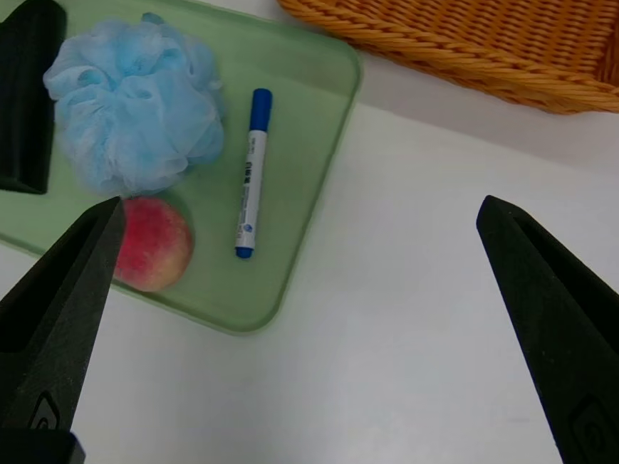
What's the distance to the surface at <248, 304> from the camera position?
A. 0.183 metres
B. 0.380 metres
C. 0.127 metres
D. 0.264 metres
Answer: B.
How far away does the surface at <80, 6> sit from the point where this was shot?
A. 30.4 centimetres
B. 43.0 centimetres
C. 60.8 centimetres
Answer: B.
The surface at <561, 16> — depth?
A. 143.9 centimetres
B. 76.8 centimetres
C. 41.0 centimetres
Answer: C.
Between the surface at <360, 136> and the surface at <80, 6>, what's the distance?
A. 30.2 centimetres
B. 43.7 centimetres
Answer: A.
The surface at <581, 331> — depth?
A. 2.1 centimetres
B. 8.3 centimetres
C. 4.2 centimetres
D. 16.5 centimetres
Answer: B.
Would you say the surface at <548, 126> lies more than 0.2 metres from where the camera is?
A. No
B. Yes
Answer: B.
